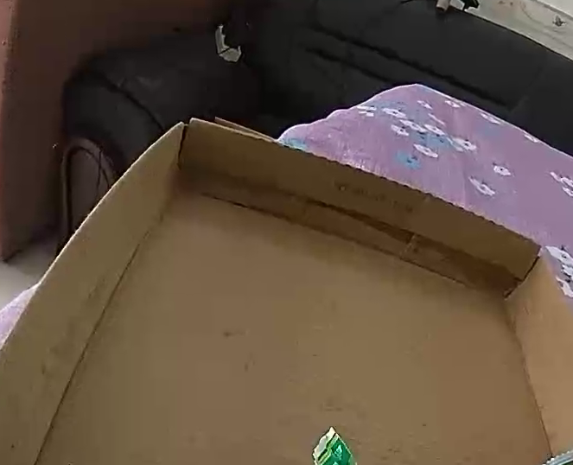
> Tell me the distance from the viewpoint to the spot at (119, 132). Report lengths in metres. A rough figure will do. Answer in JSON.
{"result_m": 1.17}
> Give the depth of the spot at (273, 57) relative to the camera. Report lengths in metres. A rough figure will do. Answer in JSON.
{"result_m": 1.51}
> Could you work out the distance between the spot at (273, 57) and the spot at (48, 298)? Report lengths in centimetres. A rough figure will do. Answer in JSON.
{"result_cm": 146}
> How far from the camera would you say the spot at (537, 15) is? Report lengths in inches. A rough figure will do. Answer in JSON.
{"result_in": 57}
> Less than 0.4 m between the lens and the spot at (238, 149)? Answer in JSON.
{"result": true}
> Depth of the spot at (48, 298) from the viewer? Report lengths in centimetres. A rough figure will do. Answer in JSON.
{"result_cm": 15}
